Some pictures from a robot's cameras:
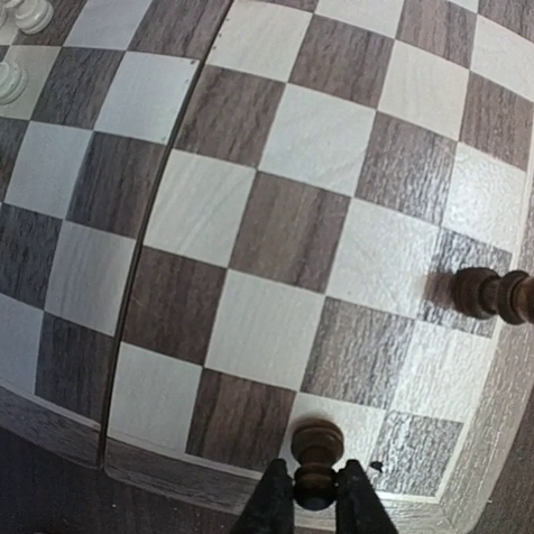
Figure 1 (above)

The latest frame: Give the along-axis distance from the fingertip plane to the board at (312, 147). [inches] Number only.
2.1
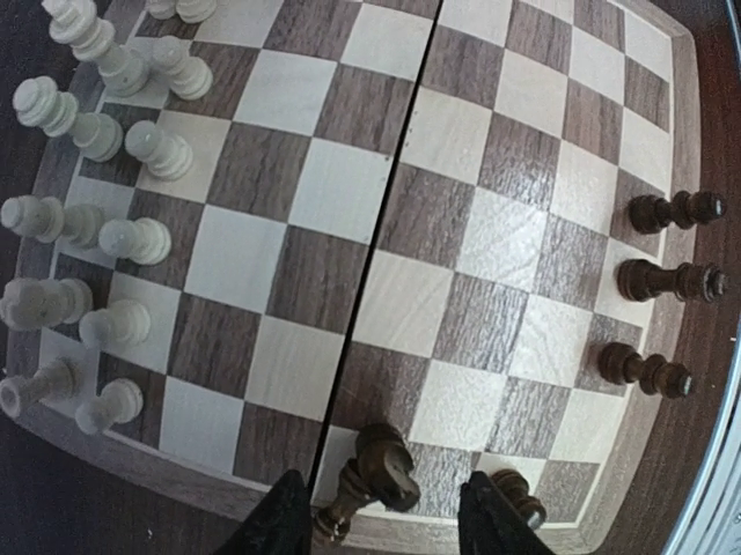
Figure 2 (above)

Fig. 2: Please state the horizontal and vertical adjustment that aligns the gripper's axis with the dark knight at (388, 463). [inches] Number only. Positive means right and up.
[+0.0, +0.1]
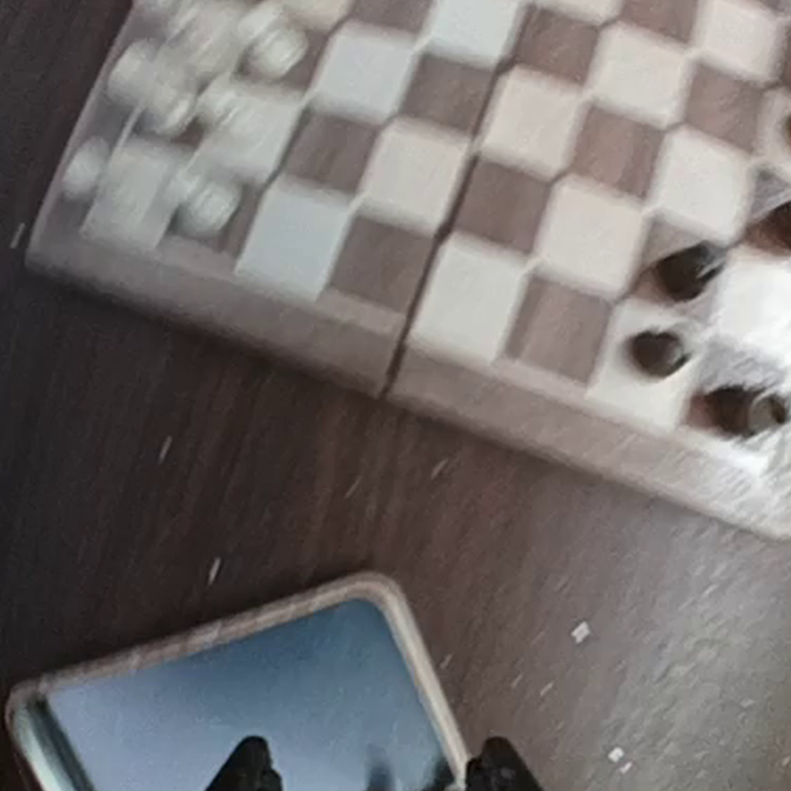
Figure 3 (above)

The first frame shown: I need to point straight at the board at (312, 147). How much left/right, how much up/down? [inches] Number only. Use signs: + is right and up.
[+0.0, +3.1]
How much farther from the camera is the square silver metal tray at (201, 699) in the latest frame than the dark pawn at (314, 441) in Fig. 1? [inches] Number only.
5.6
